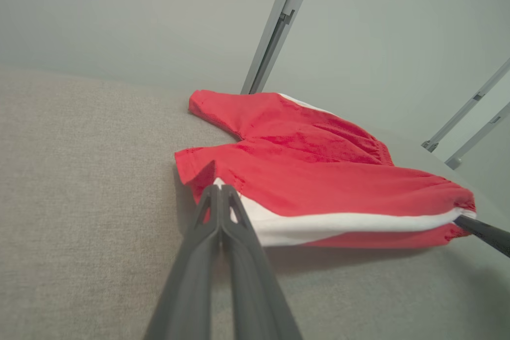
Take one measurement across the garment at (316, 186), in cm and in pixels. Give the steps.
Real span ≈ 27.0 cm
Opposite edges: (212, 146), (452, 239)
Apparent span = sqrt((452 - 212)^2 + (239 - 146)^2) = 257 px
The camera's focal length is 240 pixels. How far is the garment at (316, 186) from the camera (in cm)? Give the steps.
Depth = focal length * real span / apparent span = 240 * 27.0 / 257 = 25.2 cm
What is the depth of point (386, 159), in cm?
33.8
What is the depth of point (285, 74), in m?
0.727
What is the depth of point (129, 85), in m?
0.354
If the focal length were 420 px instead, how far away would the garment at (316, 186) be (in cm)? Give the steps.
Depth = focal length * real span / apparent span = 420 * 27.0 / 257 = 44.1 cm
